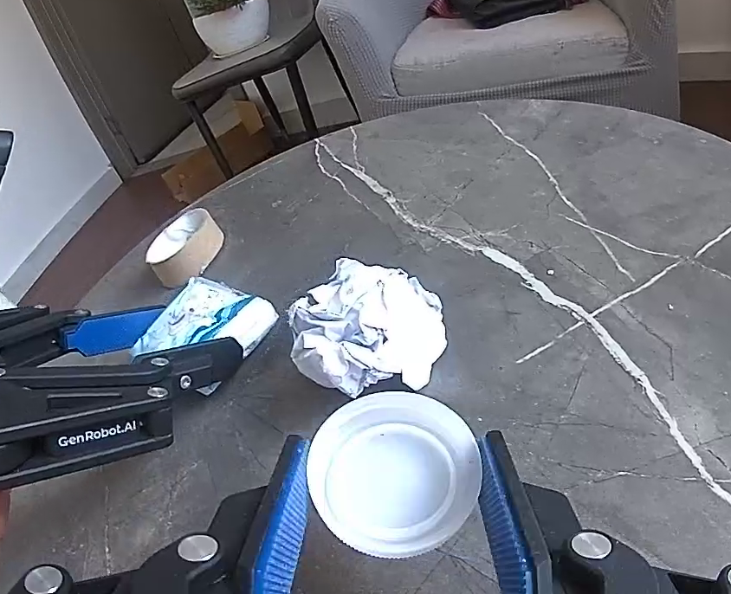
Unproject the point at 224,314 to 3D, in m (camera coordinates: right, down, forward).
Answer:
(-0.063, 0.008, 0.231)

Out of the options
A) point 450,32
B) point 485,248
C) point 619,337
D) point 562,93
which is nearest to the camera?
point 619,337

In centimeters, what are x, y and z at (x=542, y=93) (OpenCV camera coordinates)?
(33.8, -39.7, 93.5)

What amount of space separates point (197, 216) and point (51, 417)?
0.231 metres

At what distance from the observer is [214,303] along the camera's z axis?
0.785 ft

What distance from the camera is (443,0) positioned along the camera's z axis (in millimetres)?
1210

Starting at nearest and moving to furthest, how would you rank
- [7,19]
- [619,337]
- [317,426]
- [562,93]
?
[619,337], [317,426], [562,93], [7,19]

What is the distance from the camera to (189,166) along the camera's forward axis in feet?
6.081

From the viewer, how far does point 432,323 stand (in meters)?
0.199

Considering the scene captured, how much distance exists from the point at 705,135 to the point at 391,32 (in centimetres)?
92.5

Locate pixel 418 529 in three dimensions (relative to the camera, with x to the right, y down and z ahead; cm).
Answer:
(1.2, 5.3, 11.3)

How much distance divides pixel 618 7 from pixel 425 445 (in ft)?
3.502

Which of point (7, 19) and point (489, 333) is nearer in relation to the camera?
point (489, 333)

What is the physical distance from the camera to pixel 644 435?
15.0cm

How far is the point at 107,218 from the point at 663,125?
219.8 centimetres

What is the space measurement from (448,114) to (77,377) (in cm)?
30.6

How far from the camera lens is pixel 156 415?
15.6cm

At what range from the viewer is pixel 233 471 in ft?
0.649

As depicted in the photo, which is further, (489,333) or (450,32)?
(450,32)

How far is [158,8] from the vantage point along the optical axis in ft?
7.697

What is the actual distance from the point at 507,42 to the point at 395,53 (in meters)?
0.245

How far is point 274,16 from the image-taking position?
143.3 centimetres

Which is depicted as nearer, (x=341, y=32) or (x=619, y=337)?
(x=619, y=337)
